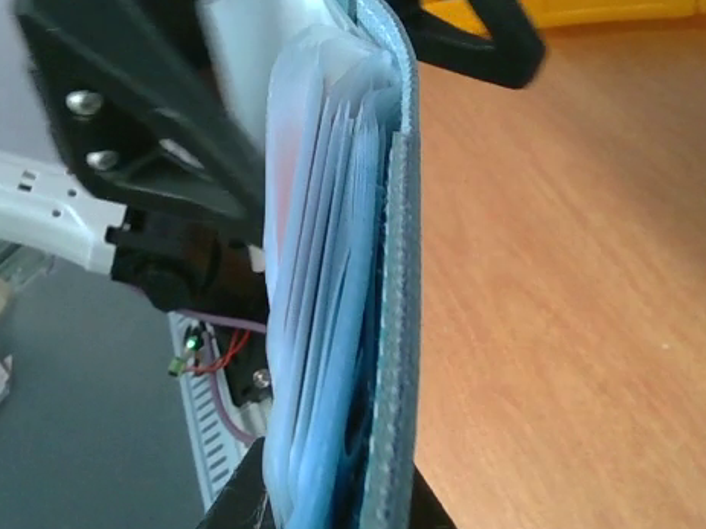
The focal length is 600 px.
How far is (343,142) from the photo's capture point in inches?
2.68

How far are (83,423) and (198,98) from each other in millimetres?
543

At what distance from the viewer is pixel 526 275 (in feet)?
1.36

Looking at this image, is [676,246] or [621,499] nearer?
[621,499]

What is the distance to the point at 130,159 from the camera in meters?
0.16

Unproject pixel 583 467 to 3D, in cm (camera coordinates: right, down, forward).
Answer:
(12.9, 11.4, 34.5)

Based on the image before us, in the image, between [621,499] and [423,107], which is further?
[423,107]

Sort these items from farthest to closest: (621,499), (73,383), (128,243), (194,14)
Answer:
(73,383), (128,243), (621,499), (194,14)

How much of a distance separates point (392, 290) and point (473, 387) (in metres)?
0.35

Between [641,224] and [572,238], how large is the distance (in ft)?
0.14

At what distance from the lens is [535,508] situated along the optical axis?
34.8 centimetres

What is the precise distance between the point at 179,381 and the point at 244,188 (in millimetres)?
447

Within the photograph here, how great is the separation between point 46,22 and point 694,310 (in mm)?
355

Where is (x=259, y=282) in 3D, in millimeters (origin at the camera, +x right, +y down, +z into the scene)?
(-81, 16, 516)

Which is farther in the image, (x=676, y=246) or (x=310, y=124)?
(x=676, y=246)

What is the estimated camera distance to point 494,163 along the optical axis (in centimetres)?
46.8

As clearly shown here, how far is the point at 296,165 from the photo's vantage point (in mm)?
68

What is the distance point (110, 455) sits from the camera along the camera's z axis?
53.9 centimetres

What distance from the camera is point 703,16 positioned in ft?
1.41

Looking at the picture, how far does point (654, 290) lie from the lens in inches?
14.43

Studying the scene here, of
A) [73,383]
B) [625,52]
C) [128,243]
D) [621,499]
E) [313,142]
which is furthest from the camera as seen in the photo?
[73,383]

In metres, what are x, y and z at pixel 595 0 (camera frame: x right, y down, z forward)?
(0.176, -0.192, 0.439)
